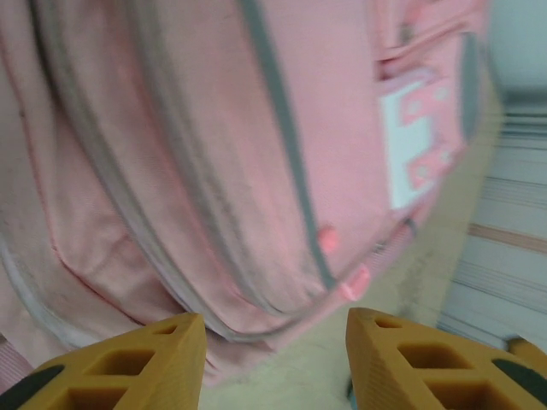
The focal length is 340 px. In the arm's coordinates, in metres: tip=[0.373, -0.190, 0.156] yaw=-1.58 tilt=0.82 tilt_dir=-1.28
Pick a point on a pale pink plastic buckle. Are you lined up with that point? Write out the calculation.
Pale pink plastic buckle: at (357, 284)
Where the gripper would land if lowered vertically: (142, 249)
Offset right in the picture ≈ 0.192 m
Offset up in the picture ≈ -0.088 m
Picture right, in the arm's axes = (cos(yaw), sin(yaw)) = (cos(-1.58), sin(-1.58)) = (-0.009, -1.000)
Picture up, in the arm's axes = (-sin(yaw), cos(yaw)) = (1.000, -0.009)
Move = offset right × picture right + offset up × picture up = 0.192 × (-0.009, -1.000) + (-0.088) × (1.000, -0.009) = (-0.090, -0.191) m
Goal = tip + move = (0.373, -0.190) + (-0.090, -0.191) = (0.283, -0.381) m
Length of the move = √((-0.090)² + (-0.191)²) = 0.211 m
Lined up (within 0.02 m)? 0.211 ≥ 0.02, so no
